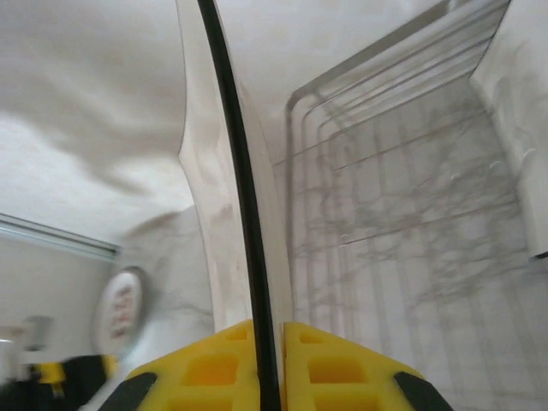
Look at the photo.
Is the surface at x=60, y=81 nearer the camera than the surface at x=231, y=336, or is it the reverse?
the surface at x=231, y=336

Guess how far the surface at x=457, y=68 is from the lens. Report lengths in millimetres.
404 mm

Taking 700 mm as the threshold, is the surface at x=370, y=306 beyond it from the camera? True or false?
false

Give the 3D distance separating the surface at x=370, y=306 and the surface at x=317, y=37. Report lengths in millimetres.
311 mm

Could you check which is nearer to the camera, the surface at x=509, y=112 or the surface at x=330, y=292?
the surface at x=509, y=112

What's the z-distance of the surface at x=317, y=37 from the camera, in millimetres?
367 mm

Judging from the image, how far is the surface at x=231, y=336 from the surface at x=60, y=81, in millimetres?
451 mm

